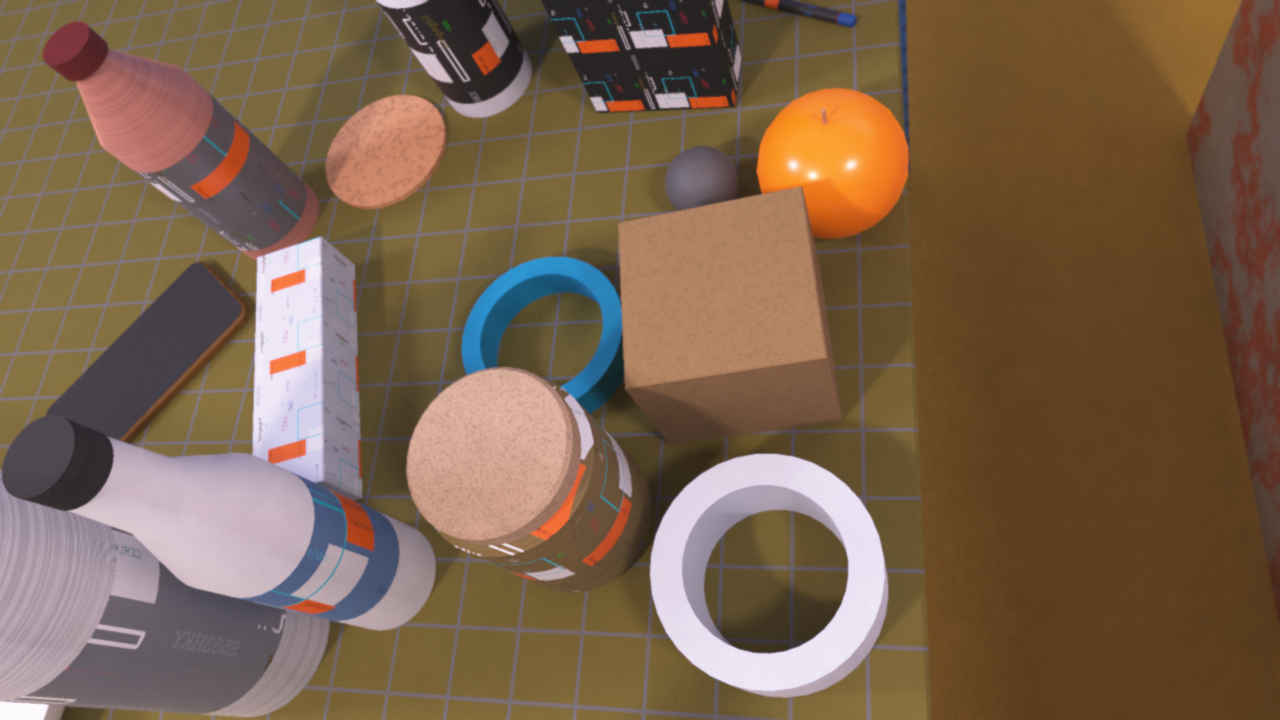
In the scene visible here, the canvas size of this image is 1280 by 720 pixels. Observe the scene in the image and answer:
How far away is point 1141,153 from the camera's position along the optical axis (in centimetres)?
114.6

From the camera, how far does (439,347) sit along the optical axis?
22.31 inches

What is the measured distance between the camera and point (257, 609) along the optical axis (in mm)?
457

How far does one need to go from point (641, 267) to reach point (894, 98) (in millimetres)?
214

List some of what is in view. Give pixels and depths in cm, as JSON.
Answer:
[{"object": "coaster", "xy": [386, 152], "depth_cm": 64.1}, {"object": "bottle", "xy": [232, 524], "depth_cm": 36.8}]

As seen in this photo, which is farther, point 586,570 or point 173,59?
point 173,59

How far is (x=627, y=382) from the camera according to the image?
0.422 meters

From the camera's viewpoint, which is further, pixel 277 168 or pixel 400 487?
pixel 277 168

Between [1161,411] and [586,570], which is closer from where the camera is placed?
[586,570]

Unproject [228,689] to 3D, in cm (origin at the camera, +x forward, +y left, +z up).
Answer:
(45.3, 20.6, -16.5)

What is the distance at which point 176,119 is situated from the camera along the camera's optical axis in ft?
1.715

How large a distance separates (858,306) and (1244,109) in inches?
28.17

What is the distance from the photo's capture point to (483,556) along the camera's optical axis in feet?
1.285

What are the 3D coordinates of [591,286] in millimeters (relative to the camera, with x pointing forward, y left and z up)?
(524, 28, 43)

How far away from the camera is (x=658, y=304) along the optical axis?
43.4 cm

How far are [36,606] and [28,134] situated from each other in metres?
0.596

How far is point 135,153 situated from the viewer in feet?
1.719

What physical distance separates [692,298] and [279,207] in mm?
327
